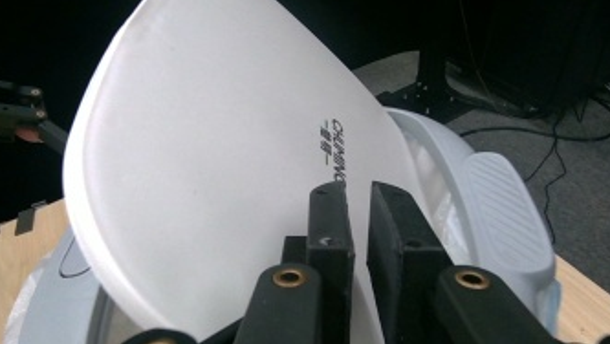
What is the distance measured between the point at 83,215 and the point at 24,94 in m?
0.33

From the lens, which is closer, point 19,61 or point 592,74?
point 19,61

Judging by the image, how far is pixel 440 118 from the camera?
1679 mm

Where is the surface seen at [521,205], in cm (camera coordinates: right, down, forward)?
(9.1, 1.4, 16.4)

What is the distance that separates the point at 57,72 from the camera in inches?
40.21

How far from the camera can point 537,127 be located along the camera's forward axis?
1.59 m

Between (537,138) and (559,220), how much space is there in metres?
0.42

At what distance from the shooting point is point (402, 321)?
0.08m

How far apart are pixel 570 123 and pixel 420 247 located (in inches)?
72.93

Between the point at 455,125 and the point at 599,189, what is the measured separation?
563 millimetres

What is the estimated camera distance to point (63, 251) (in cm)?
18.8

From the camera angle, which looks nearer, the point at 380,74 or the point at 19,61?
the point at 19,61

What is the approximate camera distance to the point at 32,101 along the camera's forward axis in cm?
34.6

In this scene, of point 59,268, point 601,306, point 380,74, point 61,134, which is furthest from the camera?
point 380,74

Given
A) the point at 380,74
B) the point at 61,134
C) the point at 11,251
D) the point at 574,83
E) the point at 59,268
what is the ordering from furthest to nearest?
the point at 380,74, the point at 574,83, the point at 11,251, the point at 61,134, the point at 59,268

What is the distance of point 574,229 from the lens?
4.003 ft

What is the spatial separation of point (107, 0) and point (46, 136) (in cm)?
81.3

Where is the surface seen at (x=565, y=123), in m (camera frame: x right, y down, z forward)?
(1.058, -0.197, 1.585)

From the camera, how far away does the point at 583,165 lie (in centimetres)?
140.9

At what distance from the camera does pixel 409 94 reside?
1.80 metres

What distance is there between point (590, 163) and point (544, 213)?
330 millimetres

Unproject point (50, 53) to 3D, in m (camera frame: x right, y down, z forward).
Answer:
(-0.623, -0.289, 0.995)

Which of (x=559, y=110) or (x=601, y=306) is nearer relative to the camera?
(x=601, y=306)
